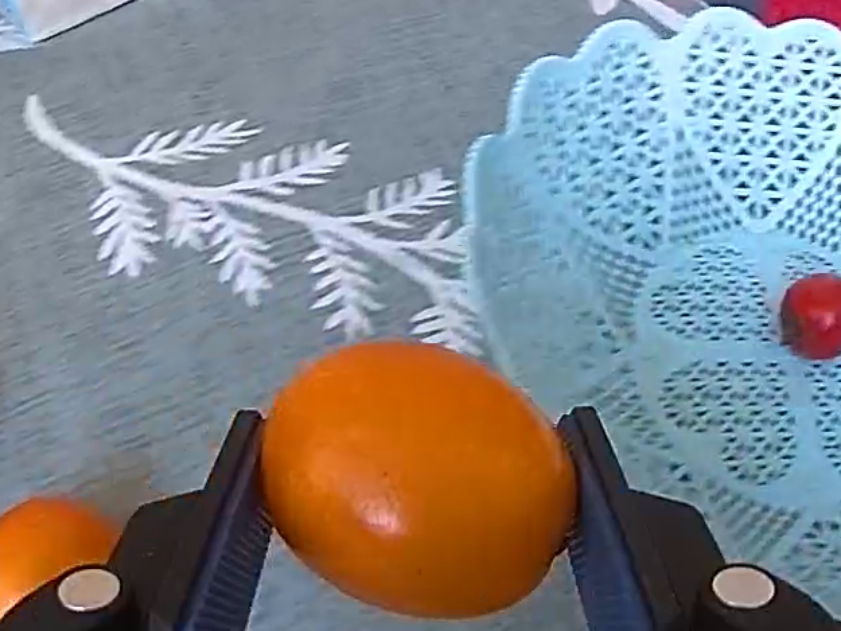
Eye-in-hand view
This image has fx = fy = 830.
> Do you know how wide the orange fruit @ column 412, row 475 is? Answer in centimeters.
Around 4.2cm
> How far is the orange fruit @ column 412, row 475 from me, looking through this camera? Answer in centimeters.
Around 9.6cm
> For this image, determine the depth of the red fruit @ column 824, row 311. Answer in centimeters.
Around 22.5cm
